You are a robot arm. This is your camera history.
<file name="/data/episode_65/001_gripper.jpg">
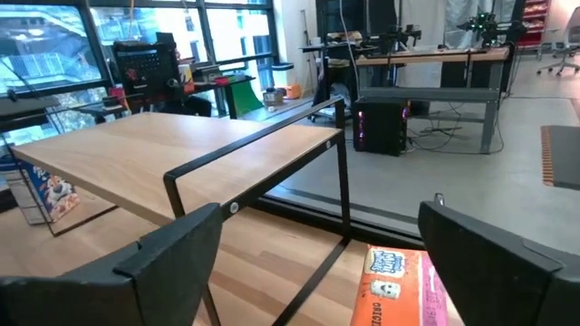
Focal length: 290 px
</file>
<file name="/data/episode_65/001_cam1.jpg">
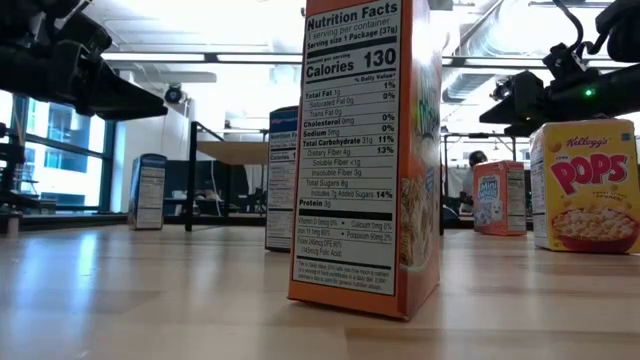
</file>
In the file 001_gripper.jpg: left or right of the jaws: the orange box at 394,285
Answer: Right
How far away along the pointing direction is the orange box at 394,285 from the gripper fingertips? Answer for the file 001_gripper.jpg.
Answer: 18mm
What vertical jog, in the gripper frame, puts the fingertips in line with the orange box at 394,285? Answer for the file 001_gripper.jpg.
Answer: 52mm down
